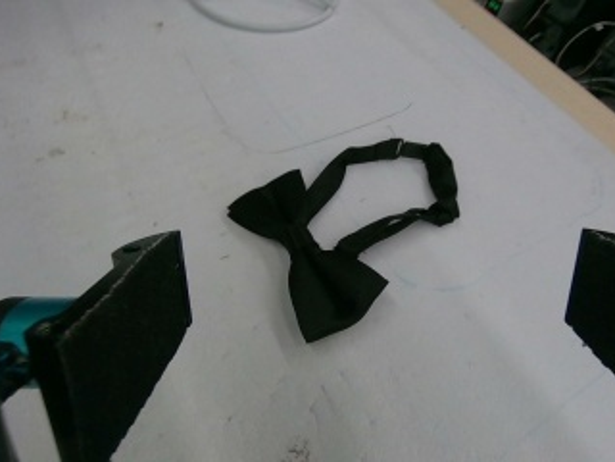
depth reading for pixel (598, 270): 0.077 m
depth reading for pixel (35, 274): 0.215 m
depth reading for pixel (466, 205): 0.255 m
depth reading for pixel (162, 52): 0.319 m
depth reading for pixel (29, 409): 0.182 m
